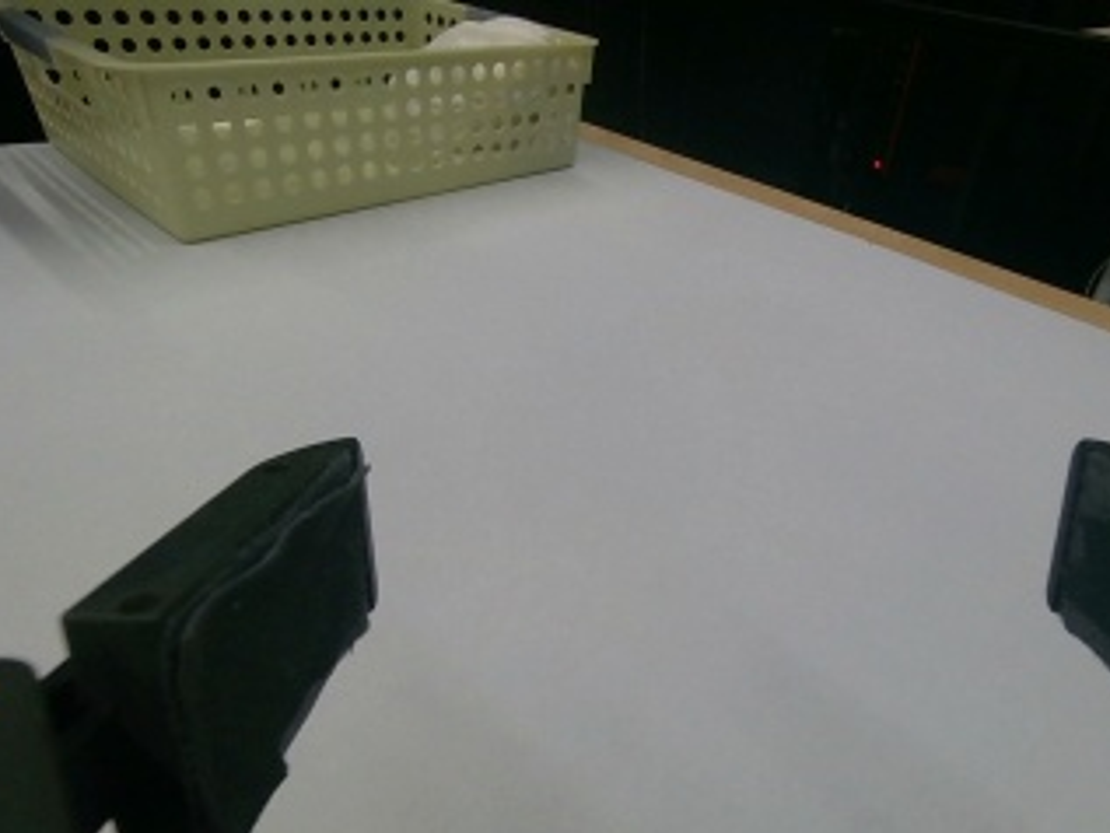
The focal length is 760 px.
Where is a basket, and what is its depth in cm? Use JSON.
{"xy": [295, 110], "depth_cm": 37.6}
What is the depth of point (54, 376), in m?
0.27
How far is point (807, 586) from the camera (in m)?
0.22
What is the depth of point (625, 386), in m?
0.30
